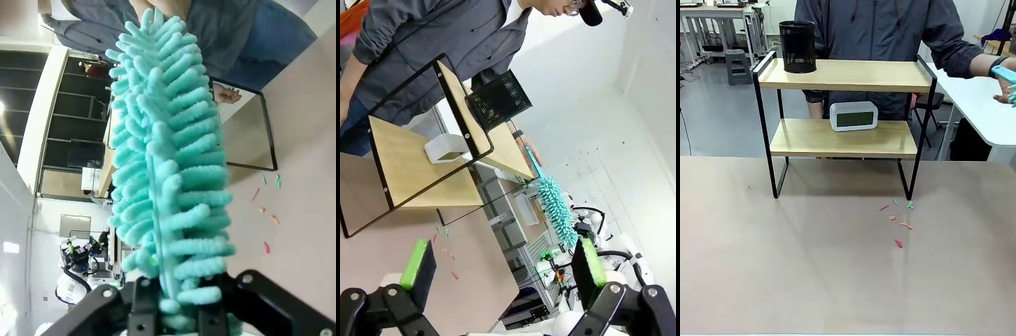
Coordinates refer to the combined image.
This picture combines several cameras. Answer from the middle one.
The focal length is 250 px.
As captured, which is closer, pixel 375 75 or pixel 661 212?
pixel 375 75

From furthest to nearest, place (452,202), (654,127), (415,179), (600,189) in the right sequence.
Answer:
(600,189)
(654,127)
(452,202)
(415,179)

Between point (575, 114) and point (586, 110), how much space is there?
182mm

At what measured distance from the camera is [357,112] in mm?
687

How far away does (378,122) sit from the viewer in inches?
18.81

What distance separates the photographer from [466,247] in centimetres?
88.3

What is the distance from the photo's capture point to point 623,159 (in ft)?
11.691

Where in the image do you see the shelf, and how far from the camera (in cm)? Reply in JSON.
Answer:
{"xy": [423, 161], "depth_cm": 56.9}

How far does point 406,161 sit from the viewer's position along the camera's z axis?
0.502 meters

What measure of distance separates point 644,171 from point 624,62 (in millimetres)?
1581

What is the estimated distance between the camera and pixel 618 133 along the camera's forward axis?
3.637 m

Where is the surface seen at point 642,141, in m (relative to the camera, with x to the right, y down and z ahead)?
(2.044, -0.415, 3.467)

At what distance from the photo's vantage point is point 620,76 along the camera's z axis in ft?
10.992

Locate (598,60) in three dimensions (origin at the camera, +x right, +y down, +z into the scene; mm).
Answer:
(1158, -1367, 2891)

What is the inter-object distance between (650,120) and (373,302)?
12.399 feet

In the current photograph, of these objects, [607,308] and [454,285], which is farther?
[454,285]

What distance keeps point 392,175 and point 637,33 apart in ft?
9.197

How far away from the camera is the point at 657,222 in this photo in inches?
126.85
